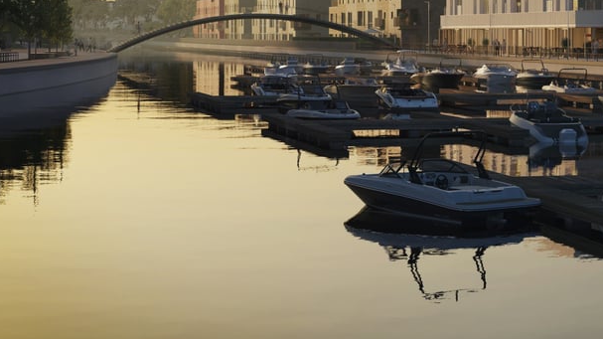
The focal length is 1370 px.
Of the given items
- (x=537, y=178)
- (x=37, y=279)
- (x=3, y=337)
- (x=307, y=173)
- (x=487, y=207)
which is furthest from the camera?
(x=307, y=173)

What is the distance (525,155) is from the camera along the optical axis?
54.1 meters

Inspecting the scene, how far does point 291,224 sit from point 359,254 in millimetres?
4981

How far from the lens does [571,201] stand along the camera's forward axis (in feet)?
110

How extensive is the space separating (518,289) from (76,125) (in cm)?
4749

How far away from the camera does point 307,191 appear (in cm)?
4169

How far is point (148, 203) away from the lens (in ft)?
126

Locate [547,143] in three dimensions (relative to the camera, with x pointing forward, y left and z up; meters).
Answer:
(57.97, -10.42, 1.09)

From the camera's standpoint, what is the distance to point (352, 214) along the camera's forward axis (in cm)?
3619

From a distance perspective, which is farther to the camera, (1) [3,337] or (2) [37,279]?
(2) [37,279]

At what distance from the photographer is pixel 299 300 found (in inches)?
984

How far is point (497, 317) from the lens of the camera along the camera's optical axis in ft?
77.6

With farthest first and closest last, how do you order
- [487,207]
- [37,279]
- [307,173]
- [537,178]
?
[307,173] > [537,178] > [487,207] > [37,279]

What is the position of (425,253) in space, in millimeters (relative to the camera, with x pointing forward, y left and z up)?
(30310, -2746, -1845)

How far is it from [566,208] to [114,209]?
39.8 feet

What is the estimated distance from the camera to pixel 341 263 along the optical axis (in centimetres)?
2897

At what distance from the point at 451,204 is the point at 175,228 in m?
6.79

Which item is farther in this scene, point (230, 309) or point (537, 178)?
point (537, 178)

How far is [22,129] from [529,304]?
4547 centimetres

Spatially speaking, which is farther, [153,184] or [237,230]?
[153,184]

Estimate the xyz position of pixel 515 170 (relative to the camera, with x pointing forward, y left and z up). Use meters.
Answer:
(48.56, -7.57, -0.04)

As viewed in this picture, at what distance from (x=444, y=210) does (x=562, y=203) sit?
10.00 feet

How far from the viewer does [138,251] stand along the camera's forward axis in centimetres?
3033
